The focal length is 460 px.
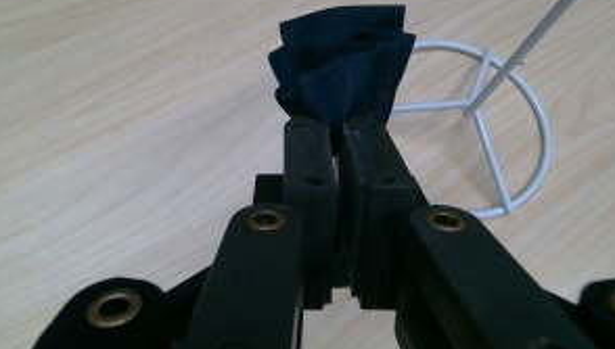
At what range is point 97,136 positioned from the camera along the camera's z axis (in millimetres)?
285

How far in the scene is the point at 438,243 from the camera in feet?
0.235

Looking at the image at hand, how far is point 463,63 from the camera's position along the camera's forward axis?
33.9 centimetres

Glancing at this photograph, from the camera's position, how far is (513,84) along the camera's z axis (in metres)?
0.338

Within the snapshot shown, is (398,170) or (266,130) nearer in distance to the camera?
(398,170)

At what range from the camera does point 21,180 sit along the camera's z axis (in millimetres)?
270

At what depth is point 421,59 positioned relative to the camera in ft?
1.099

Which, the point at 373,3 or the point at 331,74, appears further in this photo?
the point at 373,3

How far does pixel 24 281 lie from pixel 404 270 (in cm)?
24.5

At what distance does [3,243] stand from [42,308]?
0.045 m

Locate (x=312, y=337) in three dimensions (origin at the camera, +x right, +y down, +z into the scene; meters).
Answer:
(0.003, 0.092, 0.260)

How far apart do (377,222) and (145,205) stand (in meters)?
0.220

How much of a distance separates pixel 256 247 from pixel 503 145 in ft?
0.952

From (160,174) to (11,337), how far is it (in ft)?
0.380

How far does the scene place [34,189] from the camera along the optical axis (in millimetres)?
269

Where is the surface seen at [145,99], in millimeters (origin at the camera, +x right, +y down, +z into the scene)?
(-107, -50, 297)

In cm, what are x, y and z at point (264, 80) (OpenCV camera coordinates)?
(-3.0, -6.6, 31.4)

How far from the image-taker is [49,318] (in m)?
0.247

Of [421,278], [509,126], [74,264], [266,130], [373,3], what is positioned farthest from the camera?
[373,3]

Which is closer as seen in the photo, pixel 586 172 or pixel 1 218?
pixel 1 218

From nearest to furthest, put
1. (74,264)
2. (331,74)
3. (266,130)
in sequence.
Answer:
(331,74)
(74,264)
(266,130)

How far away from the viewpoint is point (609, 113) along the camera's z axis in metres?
0.340

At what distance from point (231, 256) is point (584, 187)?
0.321 meters
